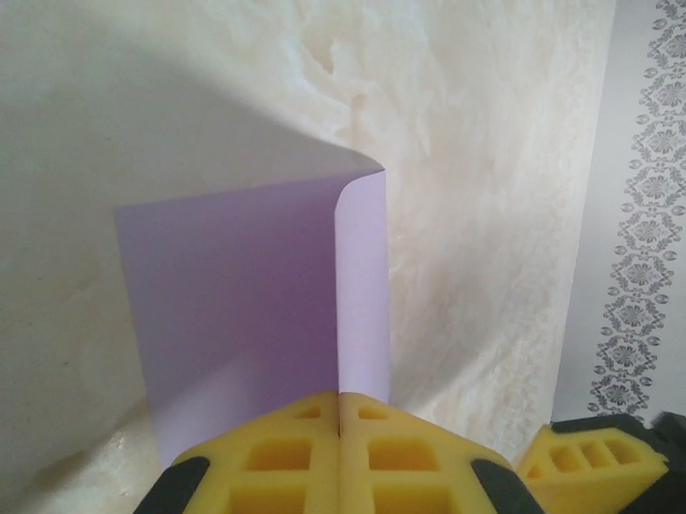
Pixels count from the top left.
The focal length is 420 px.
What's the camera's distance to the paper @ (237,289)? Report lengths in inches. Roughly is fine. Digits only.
4
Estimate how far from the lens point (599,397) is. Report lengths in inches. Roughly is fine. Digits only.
24
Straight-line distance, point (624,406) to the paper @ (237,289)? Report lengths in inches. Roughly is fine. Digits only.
27
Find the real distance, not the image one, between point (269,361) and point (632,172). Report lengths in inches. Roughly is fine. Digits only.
25
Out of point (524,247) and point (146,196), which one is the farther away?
point (524,247)
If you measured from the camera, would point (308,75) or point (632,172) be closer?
point (308,75)
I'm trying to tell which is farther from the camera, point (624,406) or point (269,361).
point (624,406)
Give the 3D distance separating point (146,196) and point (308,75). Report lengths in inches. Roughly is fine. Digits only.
2
